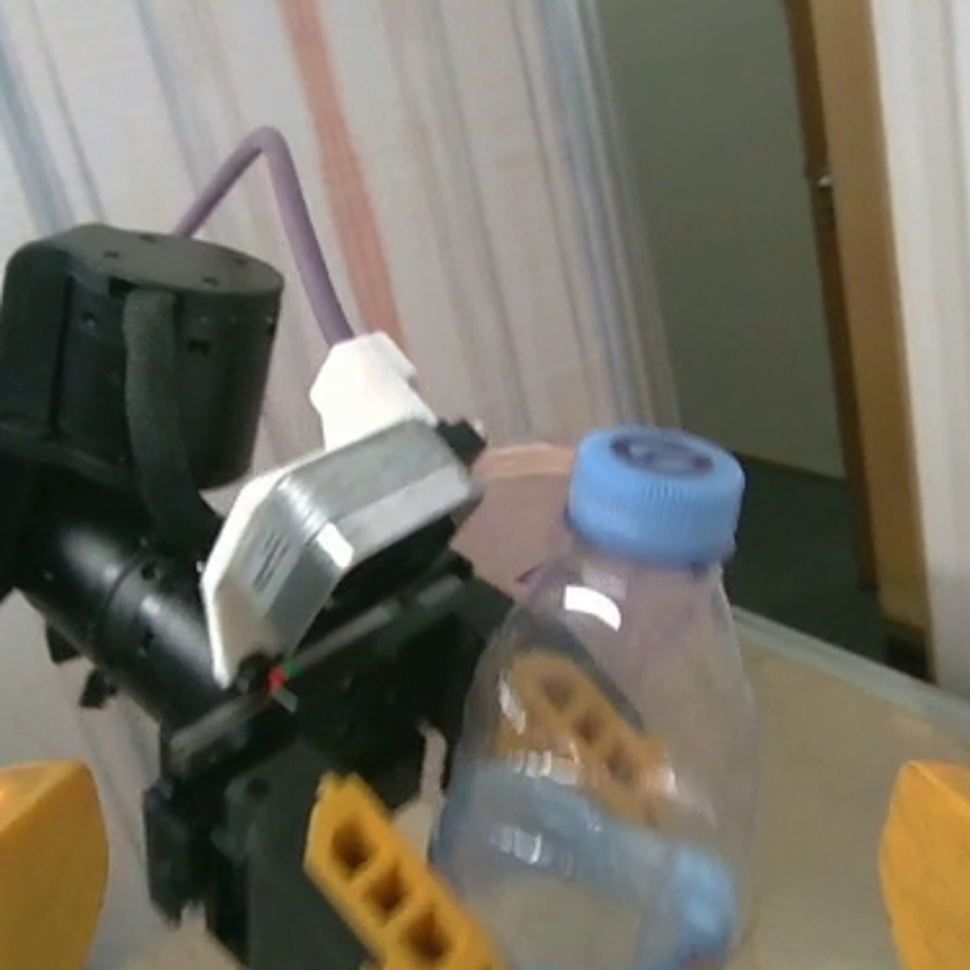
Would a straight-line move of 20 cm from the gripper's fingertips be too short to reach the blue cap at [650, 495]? no
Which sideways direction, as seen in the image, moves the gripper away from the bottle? left
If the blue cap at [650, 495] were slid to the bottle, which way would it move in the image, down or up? down
